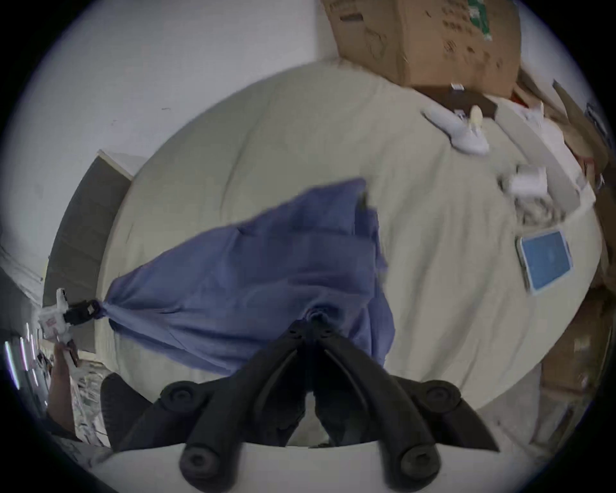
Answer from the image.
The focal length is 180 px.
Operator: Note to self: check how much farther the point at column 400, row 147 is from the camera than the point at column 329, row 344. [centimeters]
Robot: 14.3 cm.
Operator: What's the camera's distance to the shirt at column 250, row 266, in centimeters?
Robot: 20.1 cm.
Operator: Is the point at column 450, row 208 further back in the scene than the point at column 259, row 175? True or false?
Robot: False.
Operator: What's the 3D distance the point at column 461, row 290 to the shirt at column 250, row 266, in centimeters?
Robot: 23.6 cm.
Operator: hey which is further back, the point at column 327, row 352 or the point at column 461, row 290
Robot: The point at column 461, row 290.
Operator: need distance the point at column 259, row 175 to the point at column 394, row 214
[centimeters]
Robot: 21.5 cm.
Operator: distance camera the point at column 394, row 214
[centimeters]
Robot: 18.9 cm.
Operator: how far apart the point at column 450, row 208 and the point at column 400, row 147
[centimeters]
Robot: 11.7 cm.
